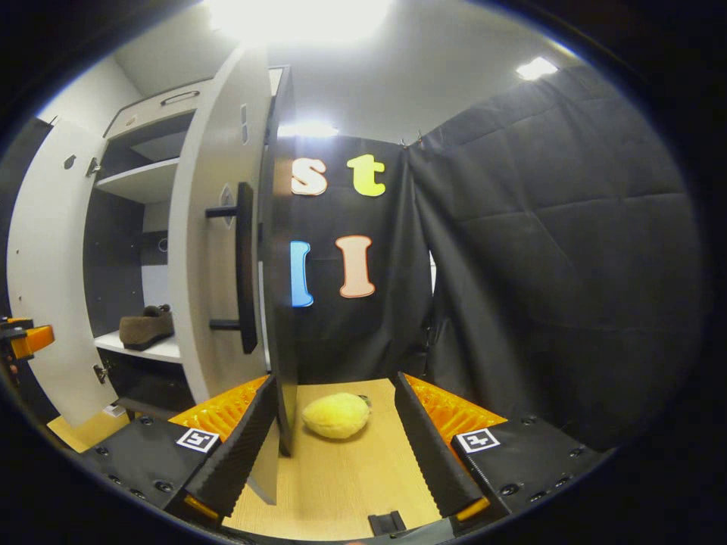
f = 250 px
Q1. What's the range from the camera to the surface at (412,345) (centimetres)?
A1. About 104.9 cm

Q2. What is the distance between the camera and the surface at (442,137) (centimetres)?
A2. About 89.3 cm

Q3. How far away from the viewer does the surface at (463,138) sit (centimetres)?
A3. About 77.8 cm

